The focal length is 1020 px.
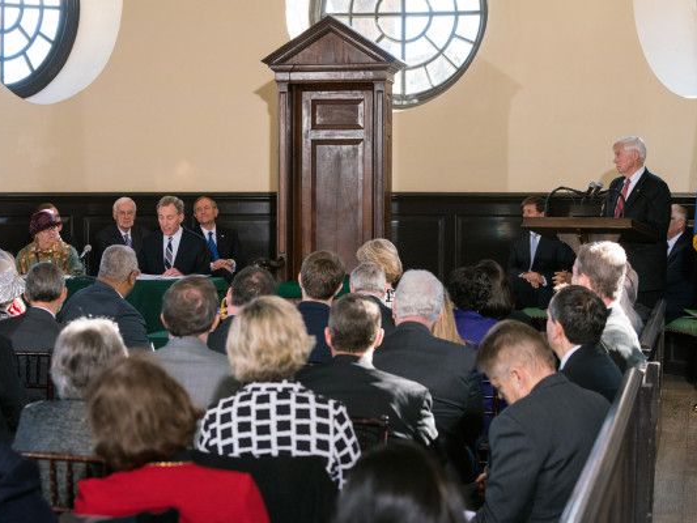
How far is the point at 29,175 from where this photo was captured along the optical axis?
9216 mm

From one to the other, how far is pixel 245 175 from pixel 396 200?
139cm

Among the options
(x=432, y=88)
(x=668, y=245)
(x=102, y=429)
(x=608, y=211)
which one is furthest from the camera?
(x=432, y=88)

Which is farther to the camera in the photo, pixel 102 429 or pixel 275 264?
pixel 275 264

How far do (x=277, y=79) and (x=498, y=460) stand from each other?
5.39m

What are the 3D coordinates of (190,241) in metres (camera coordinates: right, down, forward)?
(-1.20, -0.15, 7.72)

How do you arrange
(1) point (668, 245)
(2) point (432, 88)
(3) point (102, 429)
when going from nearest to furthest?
(3) point (102, 429)
(1) point (668, 245)
(2) point (432, 88)

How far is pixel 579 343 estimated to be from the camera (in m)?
3.40

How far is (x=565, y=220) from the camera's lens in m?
5.46

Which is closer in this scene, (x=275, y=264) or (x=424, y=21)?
(x=275, y=264)

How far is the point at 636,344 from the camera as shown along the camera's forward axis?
13.3ft

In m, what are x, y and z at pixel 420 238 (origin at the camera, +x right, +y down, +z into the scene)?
(0.63, -0.20, 8.83)

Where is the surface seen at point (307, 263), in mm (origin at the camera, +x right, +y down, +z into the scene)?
(-189, 9, 4752)

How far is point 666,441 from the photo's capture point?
5.71 m

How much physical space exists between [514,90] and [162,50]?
3143 millimetres

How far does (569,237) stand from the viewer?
7.91 meters

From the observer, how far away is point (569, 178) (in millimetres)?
8522

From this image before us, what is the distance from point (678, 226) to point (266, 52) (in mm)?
3814

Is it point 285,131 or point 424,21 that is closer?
point 285,131

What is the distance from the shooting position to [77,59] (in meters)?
9.38

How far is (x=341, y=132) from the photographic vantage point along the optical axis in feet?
25.0

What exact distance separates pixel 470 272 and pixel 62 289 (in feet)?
5.91

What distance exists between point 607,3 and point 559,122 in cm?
105
